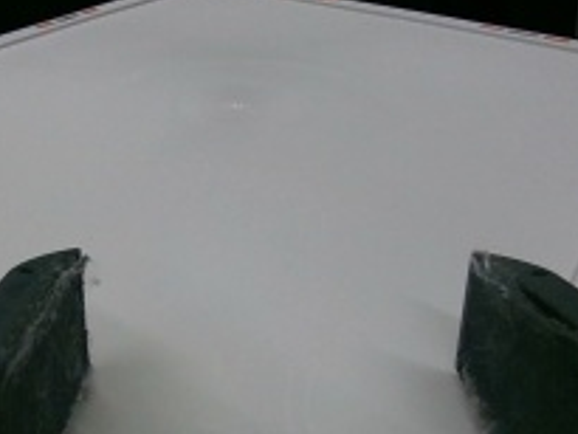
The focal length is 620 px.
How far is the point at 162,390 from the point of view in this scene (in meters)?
0.094

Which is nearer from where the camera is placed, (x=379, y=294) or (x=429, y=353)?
(x=429, y=353)

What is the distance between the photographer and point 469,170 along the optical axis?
0.631ft

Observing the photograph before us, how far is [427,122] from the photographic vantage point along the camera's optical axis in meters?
0.218

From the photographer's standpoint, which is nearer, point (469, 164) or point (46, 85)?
point (469, 164)

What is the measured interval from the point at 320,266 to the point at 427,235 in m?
0.035

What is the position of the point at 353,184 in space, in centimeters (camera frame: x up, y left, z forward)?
(0.9, -1.8, 18.2)

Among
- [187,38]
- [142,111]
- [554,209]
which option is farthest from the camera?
[187,38]

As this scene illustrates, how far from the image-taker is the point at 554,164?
19.7cm

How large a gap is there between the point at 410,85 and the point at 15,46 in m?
0.165

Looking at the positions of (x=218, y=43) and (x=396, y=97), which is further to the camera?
(x=218, y=43)

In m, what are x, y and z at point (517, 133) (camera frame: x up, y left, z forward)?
(0.027, -0.074, 0.214)

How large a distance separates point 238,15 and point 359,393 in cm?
24.9

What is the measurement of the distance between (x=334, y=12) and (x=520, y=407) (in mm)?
268

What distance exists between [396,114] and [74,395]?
0.164 metres

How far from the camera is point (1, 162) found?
17.7 centimetres

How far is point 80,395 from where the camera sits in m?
0.091

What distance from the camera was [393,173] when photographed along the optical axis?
0.189 metres

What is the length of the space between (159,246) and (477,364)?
80 millimetres

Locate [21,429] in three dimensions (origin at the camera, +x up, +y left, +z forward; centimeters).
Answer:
(-2.5, 3.1, 6.6)

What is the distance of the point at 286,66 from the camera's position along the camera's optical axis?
0.257 metres

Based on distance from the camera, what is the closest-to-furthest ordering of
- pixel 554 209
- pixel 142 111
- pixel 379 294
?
1. pixel 379 294
2. pixel 554 209
3. pixel 142 111

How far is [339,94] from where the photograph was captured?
23.4 centimetres
